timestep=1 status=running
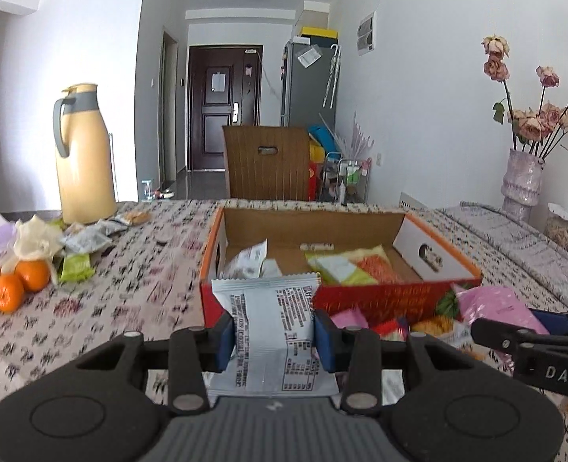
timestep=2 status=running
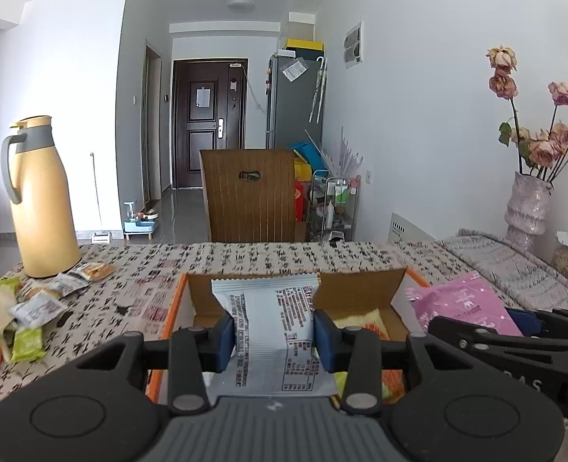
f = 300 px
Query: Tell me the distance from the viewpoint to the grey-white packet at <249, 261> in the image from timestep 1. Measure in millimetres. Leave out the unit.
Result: 306
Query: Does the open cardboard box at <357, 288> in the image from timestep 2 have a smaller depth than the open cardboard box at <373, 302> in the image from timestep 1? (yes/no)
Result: no
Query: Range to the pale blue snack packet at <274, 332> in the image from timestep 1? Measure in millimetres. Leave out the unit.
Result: 120
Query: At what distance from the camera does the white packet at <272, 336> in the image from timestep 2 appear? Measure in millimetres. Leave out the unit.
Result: 122
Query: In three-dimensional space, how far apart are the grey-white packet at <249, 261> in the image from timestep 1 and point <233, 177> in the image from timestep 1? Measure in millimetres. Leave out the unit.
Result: 931
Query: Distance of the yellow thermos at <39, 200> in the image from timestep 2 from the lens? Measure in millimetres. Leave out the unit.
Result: 401
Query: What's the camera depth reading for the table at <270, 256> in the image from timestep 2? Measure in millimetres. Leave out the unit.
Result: 600
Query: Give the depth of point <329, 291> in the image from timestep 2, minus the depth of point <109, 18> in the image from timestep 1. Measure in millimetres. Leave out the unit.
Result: -1450
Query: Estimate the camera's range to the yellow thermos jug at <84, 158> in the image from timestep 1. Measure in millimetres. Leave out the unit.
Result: 501
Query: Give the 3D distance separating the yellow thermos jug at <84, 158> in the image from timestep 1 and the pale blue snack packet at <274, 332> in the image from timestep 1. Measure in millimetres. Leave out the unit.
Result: 592
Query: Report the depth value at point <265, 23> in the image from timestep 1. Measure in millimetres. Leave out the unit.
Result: 3852
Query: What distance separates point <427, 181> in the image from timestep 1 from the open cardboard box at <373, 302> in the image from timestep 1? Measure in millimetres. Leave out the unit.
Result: 1325
